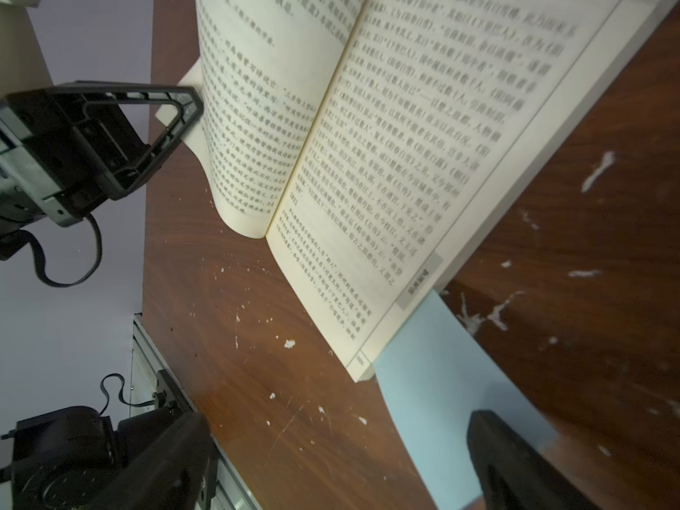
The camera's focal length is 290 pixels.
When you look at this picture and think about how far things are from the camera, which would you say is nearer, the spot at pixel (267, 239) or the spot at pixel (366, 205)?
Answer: The spot at pixel (366, 205).
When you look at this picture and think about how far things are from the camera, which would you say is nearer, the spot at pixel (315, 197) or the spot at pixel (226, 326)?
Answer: The spot at pixel (315, 197).
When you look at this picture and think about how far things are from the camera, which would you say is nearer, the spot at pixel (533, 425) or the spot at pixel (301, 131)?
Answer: The spot at pixel (533, 425).
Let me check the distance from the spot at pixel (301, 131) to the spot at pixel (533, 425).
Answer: 7 inches.
